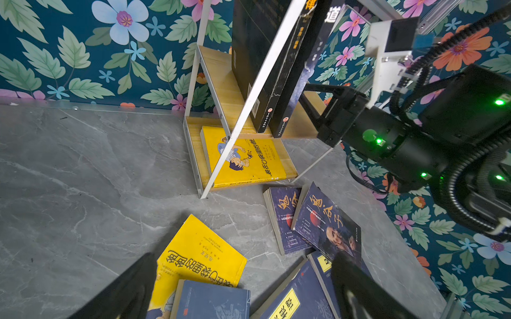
Operator: With y measured downward from the top of the image, whose center has the lower y number, the navy book located at 322,223 or the yellow title label located at 286,309?
Robot: The navy book
Operator: In OpenGL-style texture coordinates with v = 0 at the bottom of the image, which has the greater v, the yellow book located at 252,164 or the yellow title label located at 286,309?
Robot: The yellow book
Operator: From the camera's perspective, should a hand pushing the navy book located at 322,223 sideways toward the gripper start on its right or left side?
Robot: Right
Operator: If objects in the photo were listed from top to bottom, which of the yellow book located at 252,164 or the navy book located at 322,223 would come later?
Robot: The navy book
